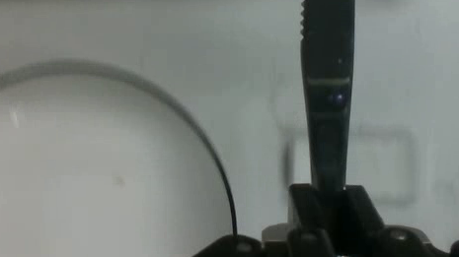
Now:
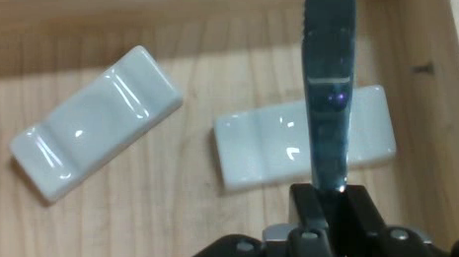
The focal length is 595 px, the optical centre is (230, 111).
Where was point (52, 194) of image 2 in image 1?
out of view
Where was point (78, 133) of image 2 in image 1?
out of view
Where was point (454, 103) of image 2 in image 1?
out of view
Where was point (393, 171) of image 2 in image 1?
out of view
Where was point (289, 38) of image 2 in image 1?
out of view
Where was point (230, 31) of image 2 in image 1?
out of view
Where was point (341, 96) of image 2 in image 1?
moved
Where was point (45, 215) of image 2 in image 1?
out of view
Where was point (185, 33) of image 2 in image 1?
out of view
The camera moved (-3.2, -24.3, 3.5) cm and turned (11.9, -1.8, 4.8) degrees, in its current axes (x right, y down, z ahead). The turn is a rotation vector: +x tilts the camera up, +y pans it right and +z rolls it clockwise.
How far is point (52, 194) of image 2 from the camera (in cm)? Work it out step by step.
In image 1: out of view, so can't triangulate
Depth ≈ 37.5 cm
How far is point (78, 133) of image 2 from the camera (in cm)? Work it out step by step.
In image 1: out of view, so can't triangulate
Depth ≈ 38.1 cm
